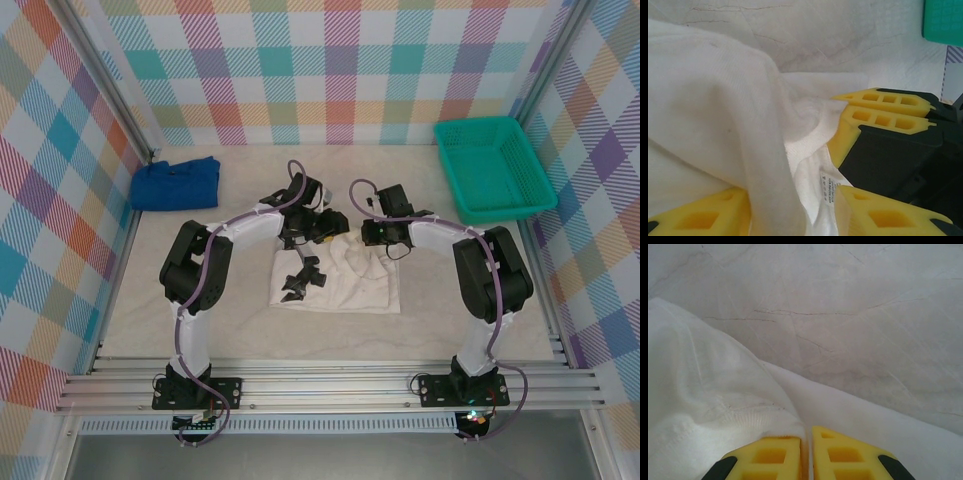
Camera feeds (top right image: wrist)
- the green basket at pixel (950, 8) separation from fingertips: 35 centimetres
